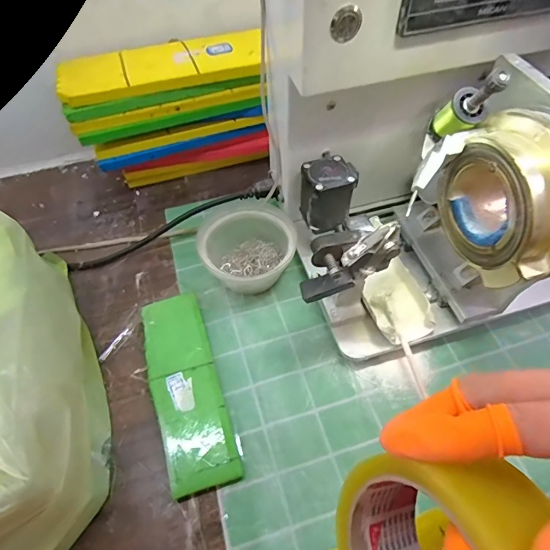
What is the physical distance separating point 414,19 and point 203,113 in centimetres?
26.5

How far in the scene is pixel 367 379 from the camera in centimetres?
36.7

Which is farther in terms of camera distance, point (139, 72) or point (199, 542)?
point (139, 72)

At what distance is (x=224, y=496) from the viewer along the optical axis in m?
0.314

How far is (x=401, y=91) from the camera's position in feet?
1.173

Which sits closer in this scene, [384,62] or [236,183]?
[384,62]

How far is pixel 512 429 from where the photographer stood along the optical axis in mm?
164

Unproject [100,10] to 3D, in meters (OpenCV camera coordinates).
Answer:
(-0.189, -0.287, 0.432)

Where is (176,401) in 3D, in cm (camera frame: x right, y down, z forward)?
(-8.5, 10.9, 34.5)

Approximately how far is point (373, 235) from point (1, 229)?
1.010 ft

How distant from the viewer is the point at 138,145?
466 mm

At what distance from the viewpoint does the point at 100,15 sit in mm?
435

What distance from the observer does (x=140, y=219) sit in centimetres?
48.8

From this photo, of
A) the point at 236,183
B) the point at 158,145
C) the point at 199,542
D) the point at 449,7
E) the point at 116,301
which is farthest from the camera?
the point at 236,183

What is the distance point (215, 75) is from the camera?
43.2 centimetres

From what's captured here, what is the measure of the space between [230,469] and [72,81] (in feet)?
1.348

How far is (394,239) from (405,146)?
0.192m

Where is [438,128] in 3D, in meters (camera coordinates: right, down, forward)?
(0.124, -0.111, 0.304)

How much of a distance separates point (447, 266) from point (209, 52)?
0.347 meters

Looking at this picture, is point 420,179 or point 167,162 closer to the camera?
point 420,179

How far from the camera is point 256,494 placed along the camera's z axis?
31.2 centimetres

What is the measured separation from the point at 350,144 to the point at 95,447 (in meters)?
0.359

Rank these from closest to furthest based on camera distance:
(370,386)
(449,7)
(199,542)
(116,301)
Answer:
(449,7), (199,542), (370,386), (116,301)
